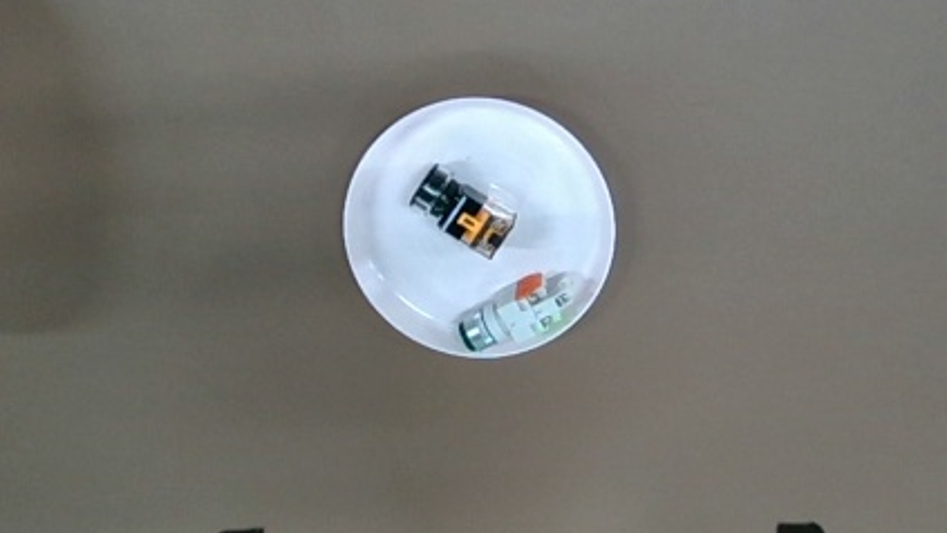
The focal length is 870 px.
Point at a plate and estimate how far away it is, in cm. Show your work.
Location: (500, 146)
Endpoints: (345, 228), (614, 228)
Apparent size = 614 - 345 = 269 px
True size ≈ 18.4 cm
Depth = focal length × true size / apparent size = 870 × 18.4 / 269 = 59.5 cm
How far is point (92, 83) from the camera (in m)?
0.576
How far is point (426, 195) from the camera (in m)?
0.576
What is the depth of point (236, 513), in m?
0.670
